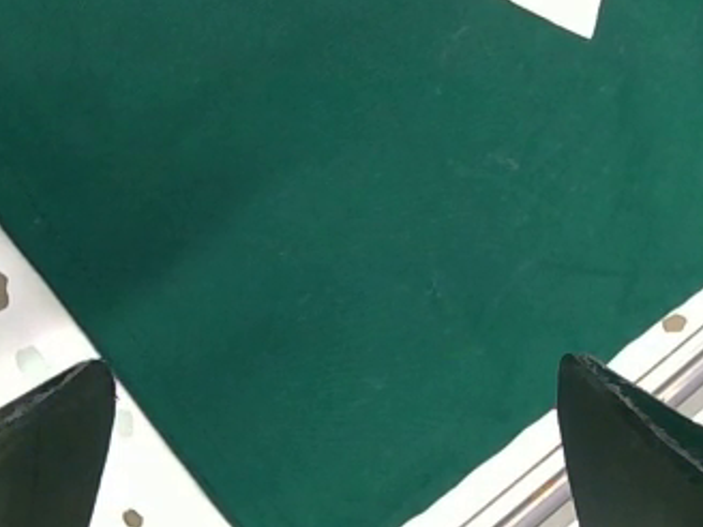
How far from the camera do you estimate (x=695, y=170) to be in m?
0.284

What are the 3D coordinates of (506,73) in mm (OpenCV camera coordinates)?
(44, -54, 235)

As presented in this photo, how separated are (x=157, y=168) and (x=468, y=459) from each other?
14.7cm

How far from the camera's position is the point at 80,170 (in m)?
0.191

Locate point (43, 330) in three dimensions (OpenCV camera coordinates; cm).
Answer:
(-7.3, 1.6, 20.3)

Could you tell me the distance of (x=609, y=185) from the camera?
26.8 cm

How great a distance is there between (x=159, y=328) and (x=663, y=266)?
0.179 metres

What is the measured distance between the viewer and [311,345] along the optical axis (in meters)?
0.237

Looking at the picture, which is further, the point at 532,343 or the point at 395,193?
the point at 532,343

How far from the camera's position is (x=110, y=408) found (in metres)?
0.150

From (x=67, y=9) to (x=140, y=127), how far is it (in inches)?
1.19

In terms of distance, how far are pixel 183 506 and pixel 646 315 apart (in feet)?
0.564

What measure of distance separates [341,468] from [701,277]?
15.2 cm

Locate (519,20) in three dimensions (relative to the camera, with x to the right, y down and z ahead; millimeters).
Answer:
(47, -68, 230)

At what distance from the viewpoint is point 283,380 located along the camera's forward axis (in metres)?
0.236

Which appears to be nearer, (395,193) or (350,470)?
(395,193)

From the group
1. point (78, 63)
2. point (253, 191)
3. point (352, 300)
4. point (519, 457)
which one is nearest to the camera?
point (78, 63)

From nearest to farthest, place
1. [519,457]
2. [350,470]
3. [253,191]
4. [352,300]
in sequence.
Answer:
[253,191], [352,300], [350,470], [519,457]

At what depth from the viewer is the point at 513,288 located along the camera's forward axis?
26.4 cm

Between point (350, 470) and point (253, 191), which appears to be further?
point (350, 470)

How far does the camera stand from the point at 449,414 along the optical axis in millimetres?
269

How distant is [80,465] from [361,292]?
0.385 ft

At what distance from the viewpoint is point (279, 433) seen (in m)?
0.242
